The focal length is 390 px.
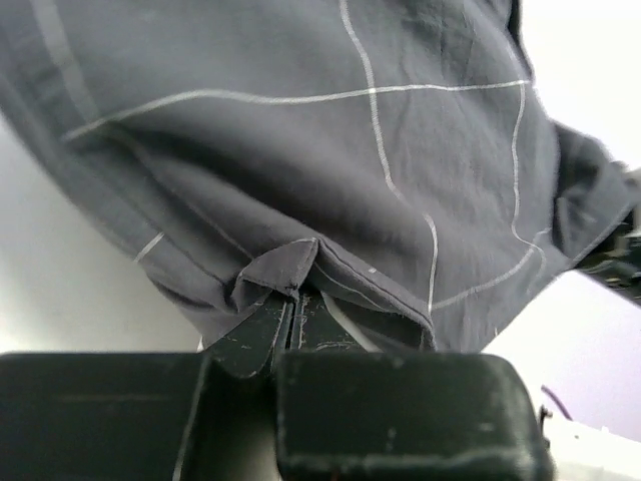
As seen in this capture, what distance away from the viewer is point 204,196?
6.08 inches

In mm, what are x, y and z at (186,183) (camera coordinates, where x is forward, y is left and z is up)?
(154, 50, 23)

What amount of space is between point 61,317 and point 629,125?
81.0 centimetres

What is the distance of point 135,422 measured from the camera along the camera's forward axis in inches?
1.22

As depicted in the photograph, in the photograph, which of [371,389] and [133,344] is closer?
[371,389]

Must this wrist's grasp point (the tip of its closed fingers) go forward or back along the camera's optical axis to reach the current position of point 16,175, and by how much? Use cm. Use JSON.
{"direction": "forward", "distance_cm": 11.6}

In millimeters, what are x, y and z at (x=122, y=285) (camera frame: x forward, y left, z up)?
(304, 149, -33)

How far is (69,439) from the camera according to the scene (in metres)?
0.030

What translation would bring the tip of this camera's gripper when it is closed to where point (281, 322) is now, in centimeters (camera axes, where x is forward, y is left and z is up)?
(-4.9, 0.3, -0.3)

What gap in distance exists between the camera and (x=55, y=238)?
0.276 metres

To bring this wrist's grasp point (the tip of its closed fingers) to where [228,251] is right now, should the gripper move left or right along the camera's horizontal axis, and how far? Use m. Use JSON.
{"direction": "left", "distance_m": 0.029}

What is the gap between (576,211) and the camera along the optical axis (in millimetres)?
287

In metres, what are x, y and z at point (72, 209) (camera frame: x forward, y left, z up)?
(0.288, 0.179, 0.025)

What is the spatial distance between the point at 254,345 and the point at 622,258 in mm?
345

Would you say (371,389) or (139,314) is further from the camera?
(139,314)

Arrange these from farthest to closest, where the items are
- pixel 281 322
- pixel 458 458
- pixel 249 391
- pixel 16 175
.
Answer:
pixel 16 175
pixel 281 322
pixel 249 391
pixel 458 458

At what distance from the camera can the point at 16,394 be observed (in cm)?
3.3

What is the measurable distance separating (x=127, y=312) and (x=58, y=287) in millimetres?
51

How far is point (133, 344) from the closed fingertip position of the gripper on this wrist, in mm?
210

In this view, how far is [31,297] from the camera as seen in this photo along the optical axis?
25.8cm

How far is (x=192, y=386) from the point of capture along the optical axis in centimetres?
3.7

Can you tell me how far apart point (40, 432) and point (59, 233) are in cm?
29.6

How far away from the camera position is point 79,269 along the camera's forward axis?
0.283 meters

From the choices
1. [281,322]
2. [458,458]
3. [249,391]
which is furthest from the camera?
[281,322]

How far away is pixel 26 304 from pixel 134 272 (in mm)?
76
